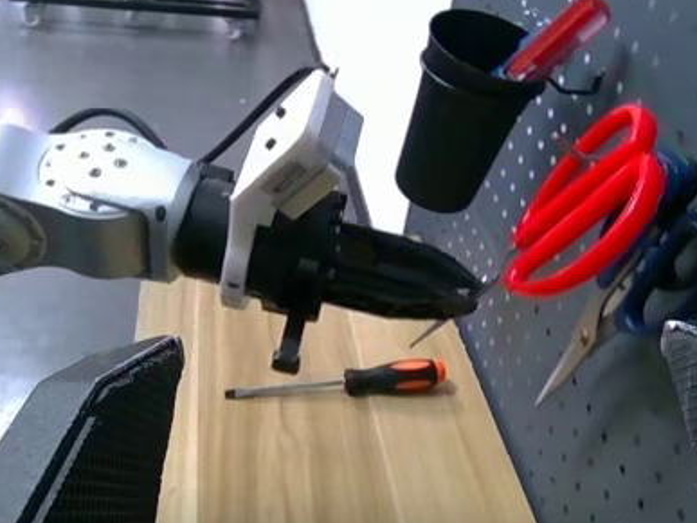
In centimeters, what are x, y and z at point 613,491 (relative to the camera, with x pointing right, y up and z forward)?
(15.4, -13.3, 40.1)

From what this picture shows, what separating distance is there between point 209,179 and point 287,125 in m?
0.065

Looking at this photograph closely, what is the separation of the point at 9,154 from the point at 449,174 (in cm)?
27.6

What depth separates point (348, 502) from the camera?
1.570ft

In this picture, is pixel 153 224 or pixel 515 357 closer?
pixel 153 224

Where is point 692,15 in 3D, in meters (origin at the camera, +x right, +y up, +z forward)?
(0.167, 0.119, 0.348)

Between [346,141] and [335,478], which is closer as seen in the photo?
[346,141]

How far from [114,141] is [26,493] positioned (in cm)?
31.4

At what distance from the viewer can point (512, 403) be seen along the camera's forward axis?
0.552 m

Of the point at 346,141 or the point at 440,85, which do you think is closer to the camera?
the point at 346,141

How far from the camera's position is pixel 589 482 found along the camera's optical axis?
42.8 centimetres

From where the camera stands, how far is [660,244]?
1.061 feet

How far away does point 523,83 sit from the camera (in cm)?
42.9

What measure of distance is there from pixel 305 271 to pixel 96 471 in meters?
0.263

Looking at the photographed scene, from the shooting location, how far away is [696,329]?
0.323ft

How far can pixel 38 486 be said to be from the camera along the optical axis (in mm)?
64

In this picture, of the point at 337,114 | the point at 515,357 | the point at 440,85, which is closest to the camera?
the point at 337,114

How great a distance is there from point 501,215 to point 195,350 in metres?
0.280

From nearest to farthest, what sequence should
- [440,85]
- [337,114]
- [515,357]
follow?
[337,114] → [440,85] → [515,357]

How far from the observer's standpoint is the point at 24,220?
0.329 m

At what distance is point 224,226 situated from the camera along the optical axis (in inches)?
13.39

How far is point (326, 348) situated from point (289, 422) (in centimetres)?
9.3

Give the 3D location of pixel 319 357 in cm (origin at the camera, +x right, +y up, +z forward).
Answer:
(-2.3, -8.2, 59.9)
